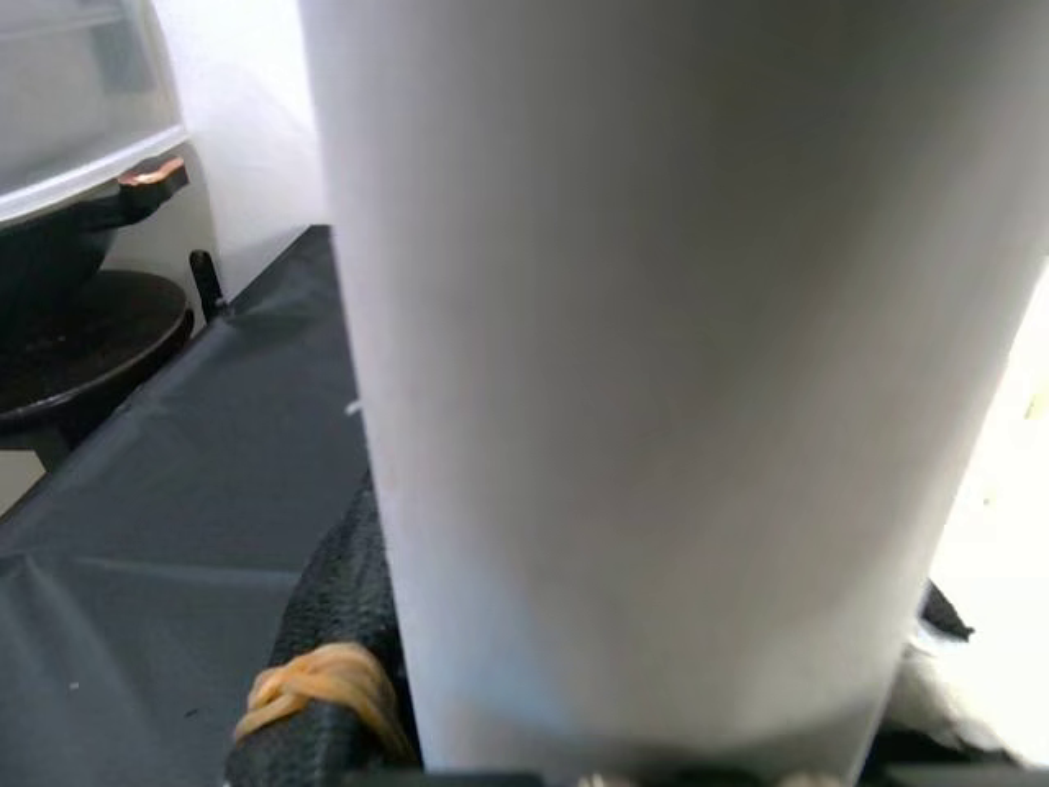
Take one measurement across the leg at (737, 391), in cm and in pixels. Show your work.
Physical size ≈ 5.3 cm
Endpoints: (359, 391), (994, 391)
Size in pixels = 994 − 359 = 635 px
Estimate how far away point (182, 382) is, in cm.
41.1
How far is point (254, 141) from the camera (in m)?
0.662
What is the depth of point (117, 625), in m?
0.264
